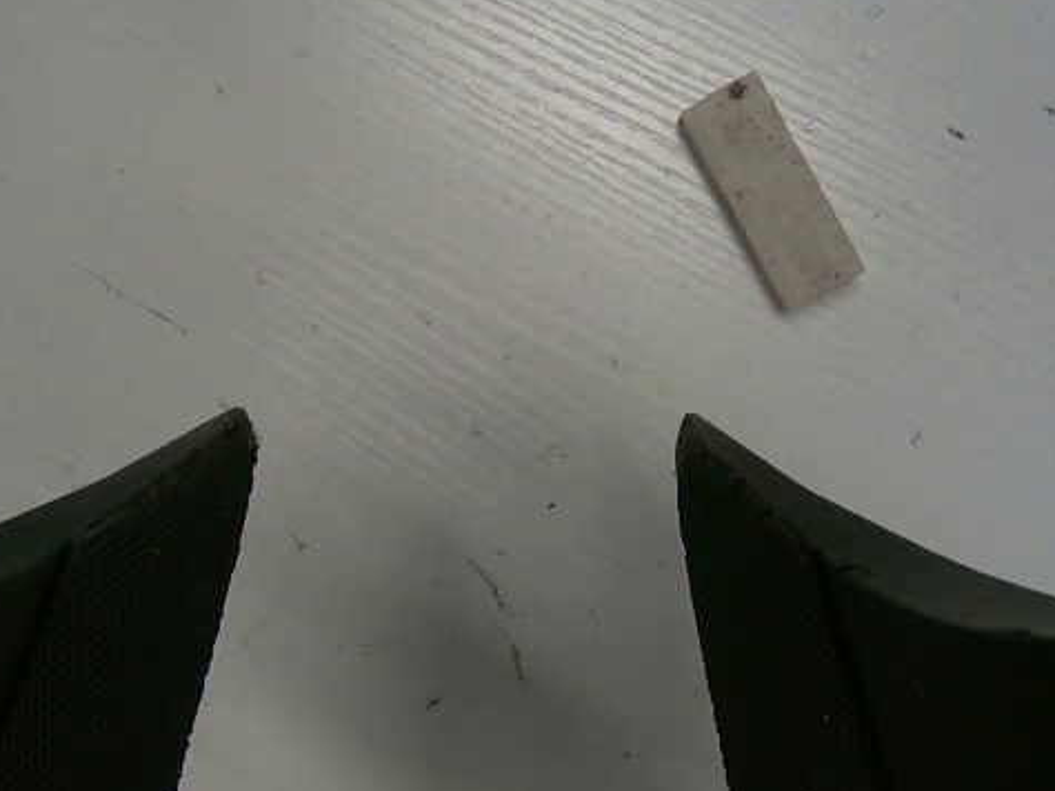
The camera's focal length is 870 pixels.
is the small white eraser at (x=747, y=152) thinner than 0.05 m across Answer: Yes.
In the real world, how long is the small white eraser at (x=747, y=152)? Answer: 5.3 cm.
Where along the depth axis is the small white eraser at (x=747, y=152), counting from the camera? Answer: 20.4 cm.
